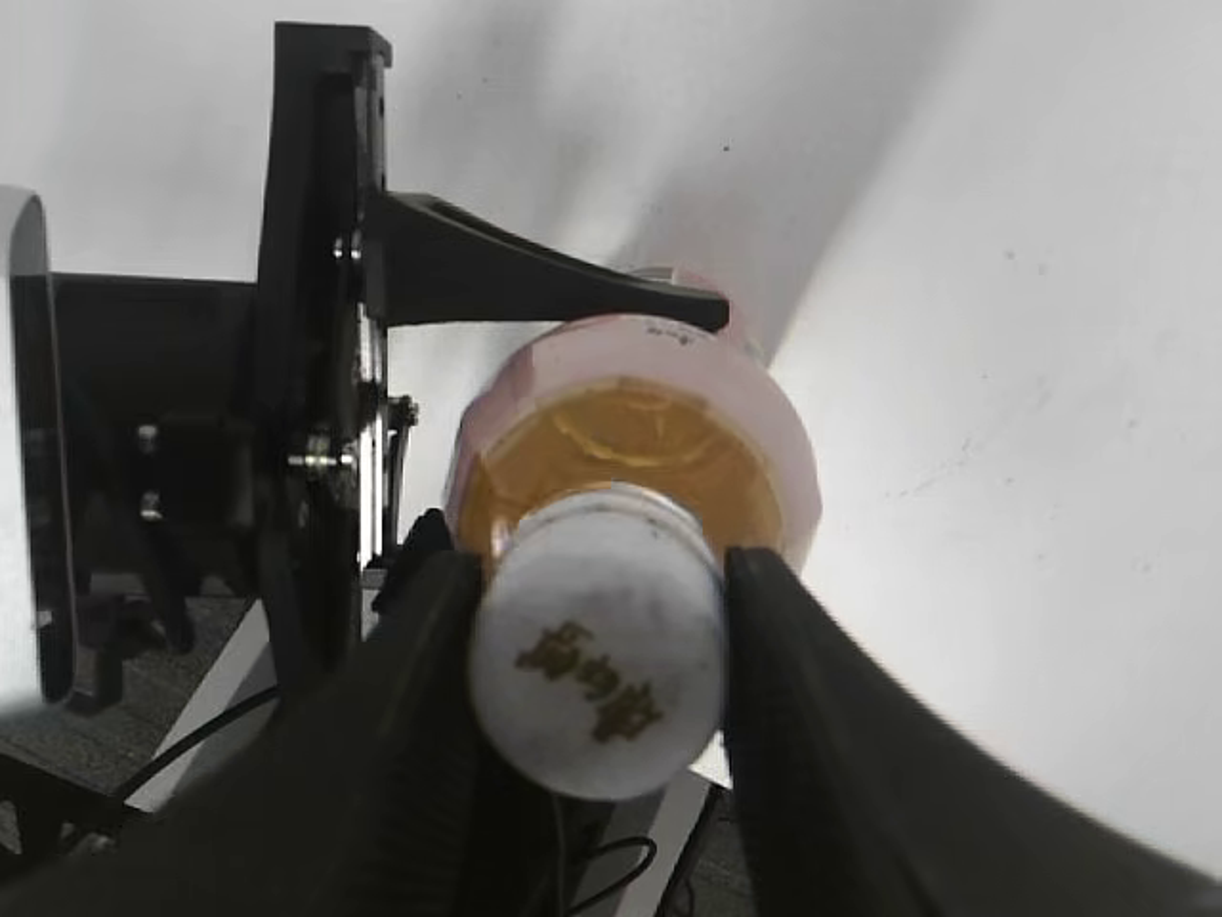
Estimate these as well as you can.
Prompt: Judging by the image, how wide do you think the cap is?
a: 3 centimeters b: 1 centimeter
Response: a

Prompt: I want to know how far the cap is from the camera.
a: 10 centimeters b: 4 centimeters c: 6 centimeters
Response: a

